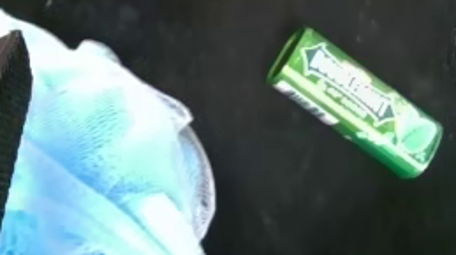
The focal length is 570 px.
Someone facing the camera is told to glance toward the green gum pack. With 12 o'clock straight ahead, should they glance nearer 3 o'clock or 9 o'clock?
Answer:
9 o'clock
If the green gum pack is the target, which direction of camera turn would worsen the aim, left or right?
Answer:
left
